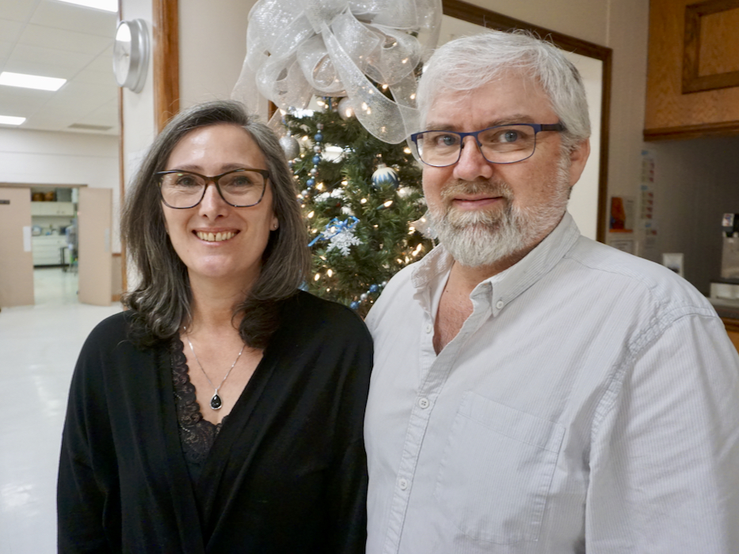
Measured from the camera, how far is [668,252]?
3.81 meters

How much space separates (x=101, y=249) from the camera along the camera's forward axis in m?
9.01

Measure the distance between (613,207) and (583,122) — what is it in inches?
108

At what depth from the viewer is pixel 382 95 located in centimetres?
178

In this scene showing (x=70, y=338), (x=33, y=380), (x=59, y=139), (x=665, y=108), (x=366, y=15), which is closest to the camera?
(x=366, y=15)

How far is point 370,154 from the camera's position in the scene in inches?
80.7

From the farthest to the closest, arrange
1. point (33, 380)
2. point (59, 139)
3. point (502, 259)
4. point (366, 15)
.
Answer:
point (59, 139) → point (33, 380) → point (366, 15) → point (502, 259)

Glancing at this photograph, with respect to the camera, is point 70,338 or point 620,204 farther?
point 70,338

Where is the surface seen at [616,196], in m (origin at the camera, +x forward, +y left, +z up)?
(3.50, -1.60, 0.52)

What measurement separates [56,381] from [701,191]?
5.60m

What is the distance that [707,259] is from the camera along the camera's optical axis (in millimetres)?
3950

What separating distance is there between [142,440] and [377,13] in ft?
4.89

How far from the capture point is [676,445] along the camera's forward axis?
0.74 m

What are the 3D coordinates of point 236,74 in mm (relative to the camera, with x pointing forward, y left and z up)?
(2557, 624, 949)

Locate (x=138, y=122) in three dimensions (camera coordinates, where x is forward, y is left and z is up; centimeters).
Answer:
(284, 120, 80)

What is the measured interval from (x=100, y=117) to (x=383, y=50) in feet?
30.3

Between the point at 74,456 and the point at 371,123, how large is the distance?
49.8 inches

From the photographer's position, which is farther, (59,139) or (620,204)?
(59,139)

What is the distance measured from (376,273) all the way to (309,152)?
0.54 m

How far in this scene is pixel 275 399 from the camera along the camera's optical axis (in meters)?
1.09

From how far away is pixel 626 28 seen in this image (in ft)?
11.2

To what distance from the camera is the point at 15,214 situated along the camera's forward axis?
29.3ft

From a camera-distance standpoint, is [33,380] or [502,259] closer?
[502,259]
